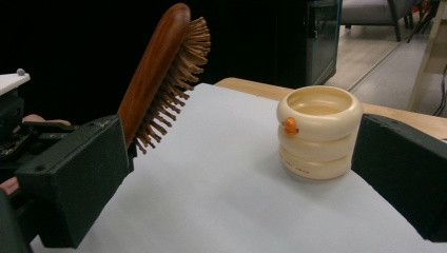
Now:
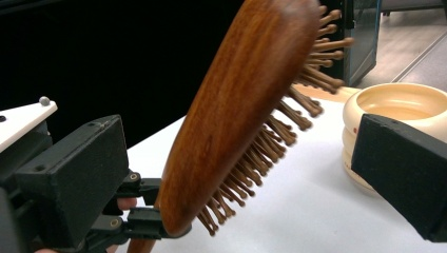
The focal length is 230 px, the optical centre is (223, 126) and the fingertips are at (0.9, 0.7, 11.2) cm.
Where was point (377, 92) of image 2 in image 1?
[307, 93]
